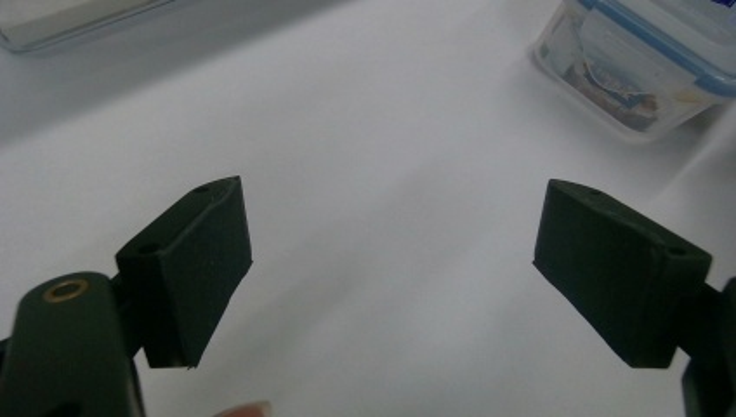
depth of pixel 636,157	19.6 cm
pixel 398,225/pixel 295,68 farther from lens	pixel 295,68
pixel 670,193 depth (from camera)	19.0 cm
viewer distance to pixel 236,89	18.3 cm
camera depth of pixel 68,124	16.5 cm
